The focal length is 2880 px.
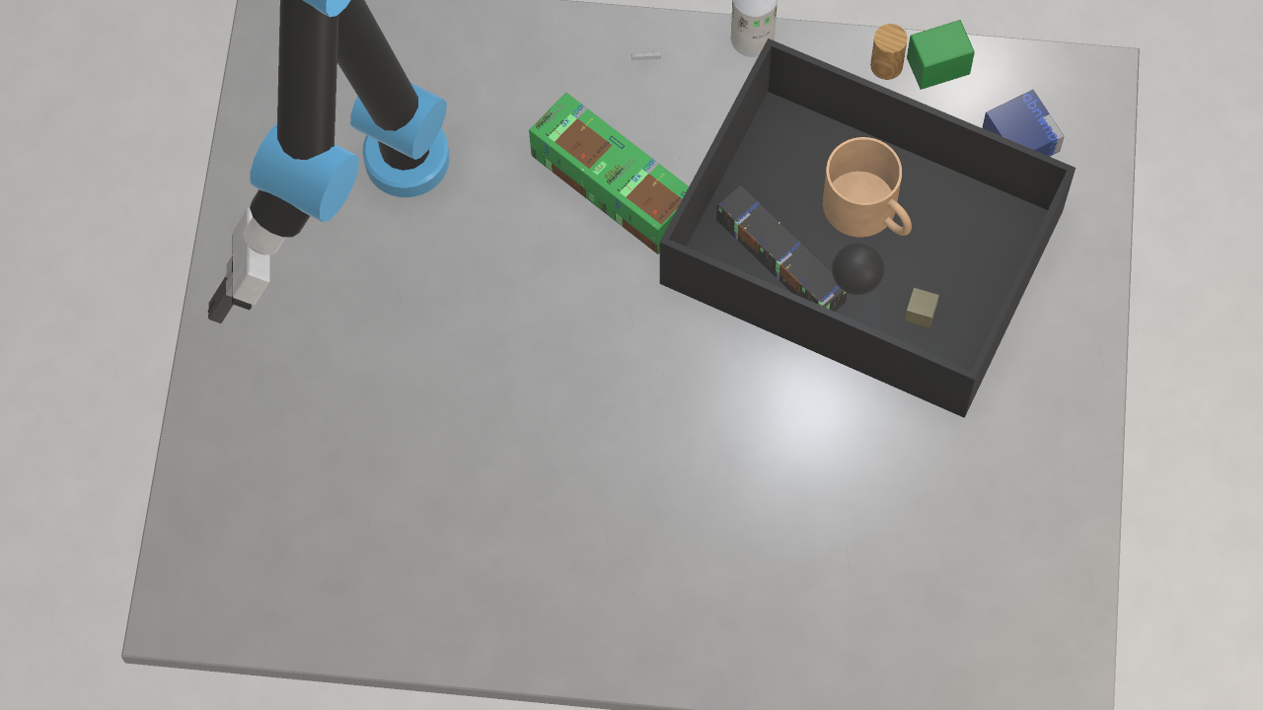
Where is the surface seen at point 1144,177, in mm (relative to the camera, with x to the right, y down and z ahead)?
(756, -261, 4247)

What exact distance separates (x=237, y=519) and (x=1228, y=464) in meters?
1.487

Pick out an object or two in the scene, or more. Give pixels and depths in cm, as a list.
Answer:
- block (922, 308): 341.9 cm
- cylinder (888, 51): 351.2 cm

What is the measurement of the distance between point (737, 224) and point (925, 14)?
1.027 m

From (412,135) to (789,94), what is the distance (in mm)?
485

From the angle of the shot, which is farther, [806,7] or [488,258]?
[806,7]

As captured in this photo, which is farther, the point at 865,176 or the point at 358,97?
the point at 865,176

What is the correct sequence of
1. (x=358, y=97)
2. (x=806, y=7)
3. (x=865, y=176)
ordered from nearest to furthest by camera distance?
(x=358, y=97), (x=865, y=176), (x=806, y=7)

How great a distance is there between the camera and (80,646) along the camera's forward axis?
3987 millimetres

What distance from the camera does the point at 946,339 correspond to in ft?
11.276

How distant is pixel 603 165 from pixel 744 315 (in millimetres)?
248

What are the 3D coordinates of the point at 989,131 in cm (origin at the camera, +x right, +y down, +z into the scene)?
(42.4, -26.5, 341.2)

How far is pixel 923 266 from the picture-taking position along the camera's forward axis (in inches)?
136.77

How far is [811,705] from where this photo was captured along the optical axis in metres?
3.268

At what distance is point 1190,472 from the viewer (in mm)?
4069

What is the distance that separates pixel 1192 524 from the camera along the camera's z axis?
403.9cm

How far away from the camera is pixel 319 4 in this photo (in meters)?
2.916

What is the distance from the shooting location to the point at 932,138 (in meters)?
3.476
